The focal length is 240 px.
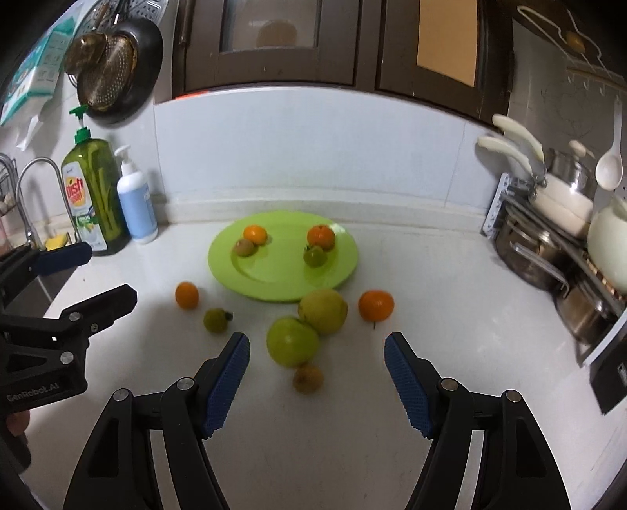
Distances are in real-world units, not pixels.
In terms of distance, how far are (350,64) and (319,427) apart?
0.55m

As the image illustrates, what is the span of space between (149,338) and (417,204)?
508mm

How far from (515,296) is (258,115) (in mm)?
547

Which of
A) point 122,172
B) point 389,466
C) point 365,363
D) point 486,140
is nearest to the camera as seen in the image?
point 389,466

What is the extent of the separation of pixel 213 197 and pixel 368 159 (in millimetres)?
299

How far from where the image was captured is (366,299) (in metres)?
0.26

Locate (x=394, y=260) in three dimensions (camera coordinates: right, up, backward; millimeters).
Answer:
(125, 15, -376)

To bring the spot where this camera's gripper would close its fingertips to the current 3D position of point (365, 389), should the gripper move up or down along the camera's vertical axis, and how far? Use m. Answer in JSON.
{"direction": "down", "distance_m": 0.078}

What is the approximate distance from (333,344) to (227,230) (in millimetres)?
254

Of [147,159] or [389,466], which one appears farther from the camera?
[147,159]

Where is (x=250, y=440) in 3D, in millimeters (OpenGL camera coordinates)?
(-56, -144, -161)

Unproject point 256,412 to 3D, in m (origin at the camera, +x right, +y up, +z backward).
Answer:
(-0.054, -0.126, -0.183)

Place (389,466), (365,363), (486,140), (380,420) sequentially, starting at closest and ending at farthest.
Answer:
1. (389,466)
2. (380,420)
3. (365,363)
4. (486,140)

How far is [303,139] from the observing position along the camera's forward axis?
0.37m

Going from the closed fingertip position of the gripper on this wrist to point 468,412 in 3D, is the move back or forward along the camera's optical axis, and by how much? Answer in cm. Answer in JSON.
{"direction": "back", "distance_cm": 7.4}

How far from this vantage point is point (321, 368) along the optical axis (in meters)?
0.22

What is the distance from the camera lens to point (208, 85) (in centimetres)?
33.1

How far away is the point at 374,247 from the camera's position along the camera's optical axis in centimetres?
40.1

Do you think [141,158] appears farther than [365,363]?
Yes

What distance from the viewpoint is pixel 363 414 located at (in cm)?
18.8

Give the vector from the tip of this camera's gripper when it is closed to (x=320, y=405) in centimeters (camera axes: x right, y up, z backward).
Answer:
(0.2, -8.6, -6.5)

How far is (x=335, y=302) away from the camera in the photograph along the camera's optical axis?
238mm

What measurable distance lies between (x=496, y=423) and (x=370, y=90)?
50.9 cm

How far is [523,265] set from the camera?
34.7cm

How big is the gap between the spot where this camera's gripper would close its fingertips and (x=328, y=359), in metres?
0.12

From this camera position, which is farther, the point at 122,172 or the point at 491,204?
the point at 491,204

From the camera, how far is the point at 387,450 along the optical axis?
15.9 cm
